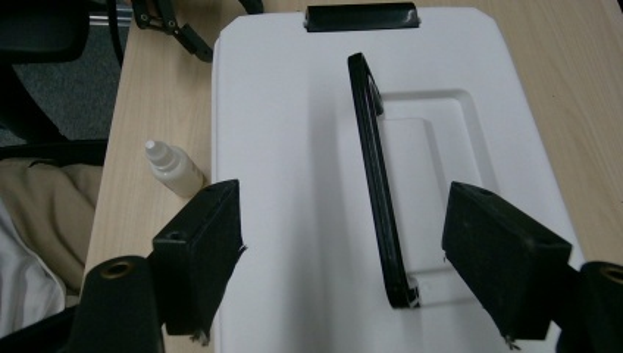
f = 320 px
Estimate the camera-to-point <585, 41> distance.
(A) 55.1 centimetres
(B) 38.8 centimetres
(B)
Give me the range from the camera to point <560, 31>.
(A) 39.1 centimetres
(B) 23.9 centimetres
(A)
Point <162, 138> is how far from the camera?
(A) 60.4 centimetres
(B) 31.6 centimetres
(B)
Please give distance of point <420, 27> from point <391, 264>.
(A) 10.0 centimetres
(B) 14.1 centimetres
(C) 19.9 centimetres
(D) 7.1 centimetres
(B)
